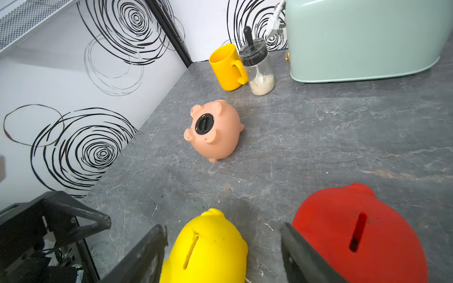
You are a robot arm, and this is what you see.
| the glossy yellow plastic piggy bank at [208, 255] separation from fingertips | 10.6 centimetres |
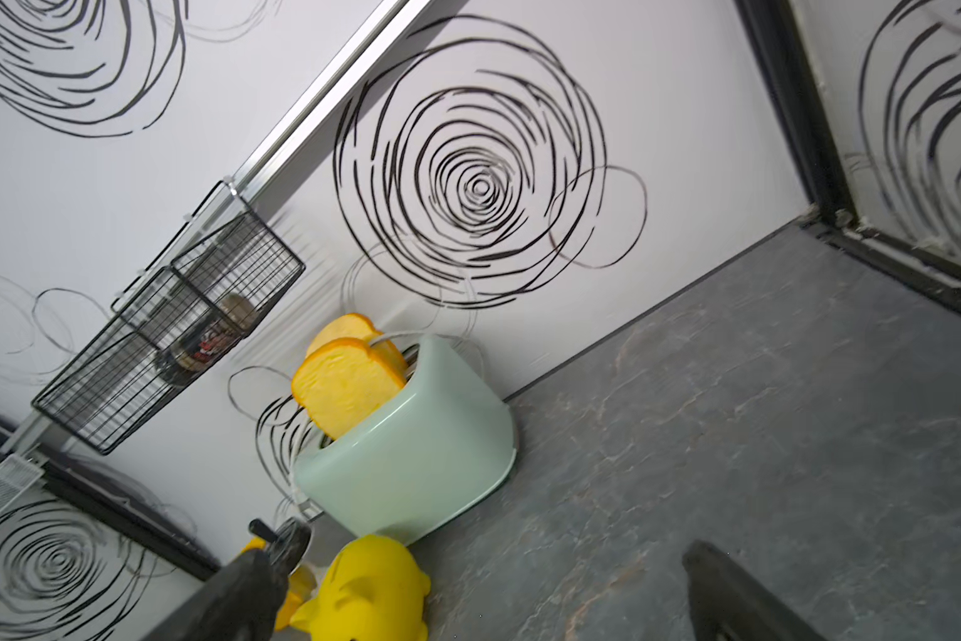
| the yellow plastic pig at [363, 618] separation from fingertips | 34.5 centimetres |
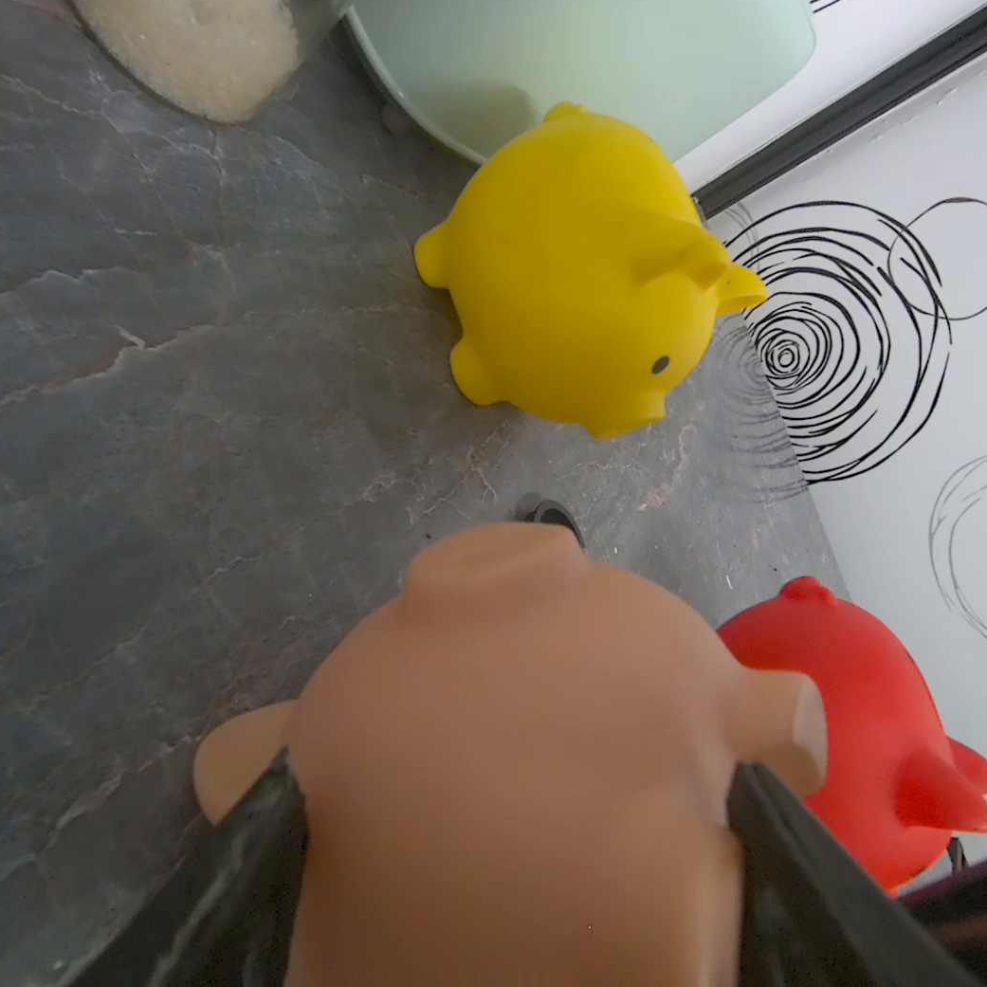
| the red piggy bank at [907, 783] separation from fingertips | 22.2 centimetres |
